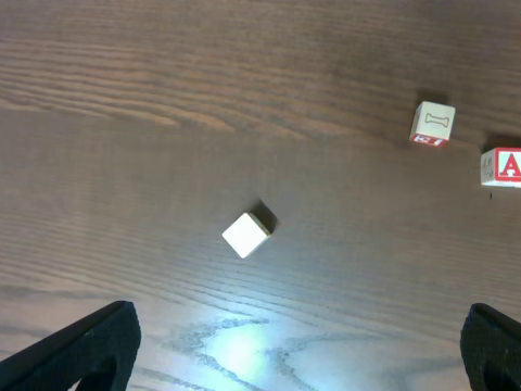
**Someone wants to drag the pale cube at (432, 124) to the plain wood block at (246, 234). Do they drag it right or left in the picture?**
left

**Is the width of the plain wood block at (246, 234) shorter than 1.5 cm?**
No

**Which vertical direction in the frame gets the pale cube at (432, 124) over to the plain wood block at (246, 234)?**
down

